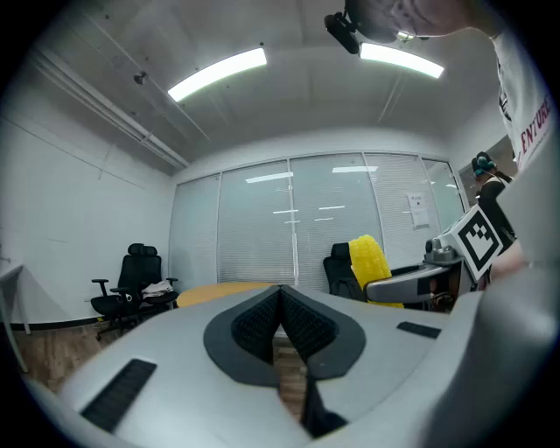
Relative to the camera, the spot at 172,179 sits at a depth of 2.25 metres.
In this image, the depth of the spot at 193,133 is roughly 2.15 metres.
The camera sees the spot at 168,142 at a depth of 1.94 metres.
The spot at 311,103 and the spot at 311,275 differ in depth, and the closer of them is the spot at 311,275.
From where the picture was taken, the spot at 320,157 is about 1.68 metres away.
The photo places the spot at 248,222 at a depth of 1.72 metres.
